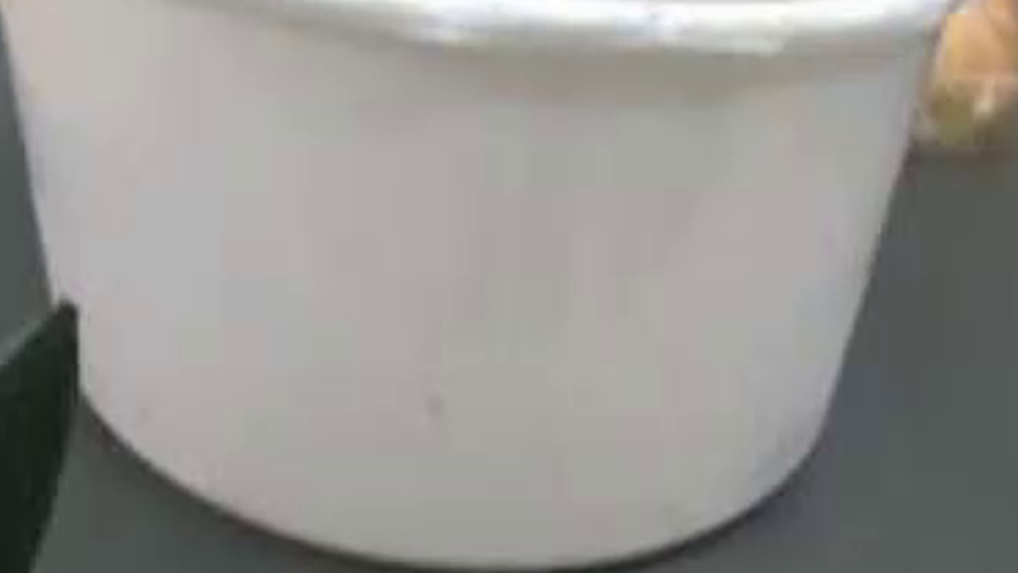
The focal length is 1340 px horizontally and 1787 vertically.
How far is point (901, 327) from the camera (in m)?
0.369
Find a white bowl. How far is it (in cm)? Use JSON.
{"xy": [456, 141], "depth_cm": 21.9}
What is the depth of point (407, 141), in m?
0.219
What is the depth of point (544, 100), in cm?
21.6
